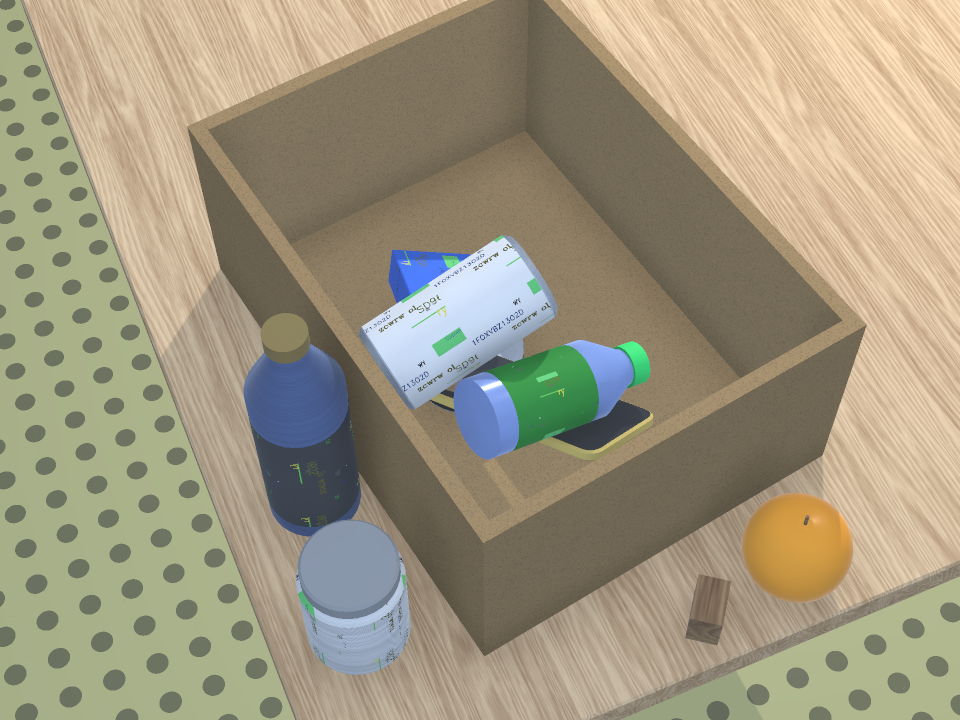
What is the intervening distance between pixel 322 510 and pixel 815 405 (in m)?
0.353

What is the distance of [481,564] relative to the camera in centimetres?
99.4

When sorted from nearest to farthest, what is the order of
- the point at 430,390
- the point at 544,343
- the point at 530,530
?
the point at 530,530
the point at 430,390
the point at 544,343

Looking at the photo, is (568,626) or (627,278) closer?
(568,626)

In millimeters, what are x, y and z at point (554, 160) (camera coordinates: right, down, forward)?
(63, -168, 1348)

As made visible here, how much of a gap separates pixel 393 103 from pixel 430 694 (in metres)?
0.458

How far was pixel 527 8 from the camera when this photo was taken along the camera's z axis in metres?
1.255

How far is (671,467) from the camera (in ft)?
3.430

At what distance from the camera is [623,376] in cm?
108.1

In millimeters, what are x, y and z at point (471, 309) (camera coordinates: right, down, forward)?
(-6, -33, 1042)

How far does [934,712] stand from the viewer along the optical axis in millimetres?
1878

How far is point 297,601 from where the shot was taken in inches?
44.53

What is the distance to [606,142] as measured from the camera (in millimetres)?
1244

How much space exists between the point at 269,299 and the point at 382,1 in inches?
16.03

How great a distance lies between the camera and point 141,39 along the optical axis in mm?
1441

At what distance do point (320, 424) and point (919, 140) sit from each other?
0.626 metres

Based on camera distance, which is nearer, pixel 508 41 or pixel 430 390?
pixel 430 390
